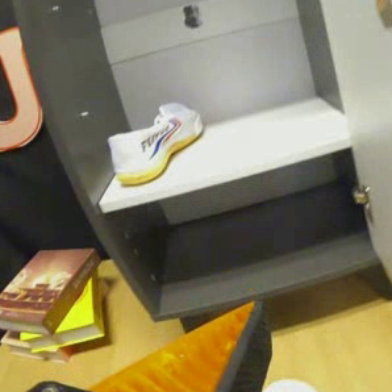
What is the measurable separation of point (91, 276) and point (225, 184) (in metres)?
0.33

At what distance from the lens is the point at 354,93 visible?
1.352 ft

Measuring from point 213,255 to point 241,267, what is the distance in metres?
0.06

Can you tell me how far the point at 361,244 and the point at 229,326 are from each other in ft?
1.54

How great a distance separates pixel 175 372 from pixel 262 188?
26.45 inches

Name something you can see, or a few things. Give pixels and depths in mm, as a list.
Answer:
- open shoe cabinet (61, 71): 523 mm

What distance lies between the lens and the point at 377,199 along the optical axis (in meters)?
0.47

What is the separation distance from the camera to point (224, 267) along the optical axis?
631 mm

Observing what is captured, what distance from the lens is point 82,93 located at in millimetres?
579

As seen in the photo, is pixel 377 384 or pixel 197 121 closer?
pixel 377 384

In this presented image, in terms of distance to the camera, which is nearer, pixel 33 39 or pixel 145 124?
pixel 33 39

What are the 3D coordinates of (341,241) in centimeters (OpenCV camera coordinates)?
(20.2, 7.8, 58.8)

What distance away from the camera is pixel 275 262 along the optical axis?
0.60m

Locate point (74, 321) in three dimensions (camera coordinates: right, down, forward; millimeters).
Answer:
(-223, 246, 696)

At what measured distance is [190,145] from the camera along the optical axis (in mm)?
668

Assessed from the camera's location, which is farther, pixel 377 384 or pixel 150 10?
pixel 150 10

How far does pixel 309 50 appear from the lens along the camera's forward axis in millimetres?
682

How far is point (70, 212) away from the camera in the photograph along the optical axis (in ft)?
3.35
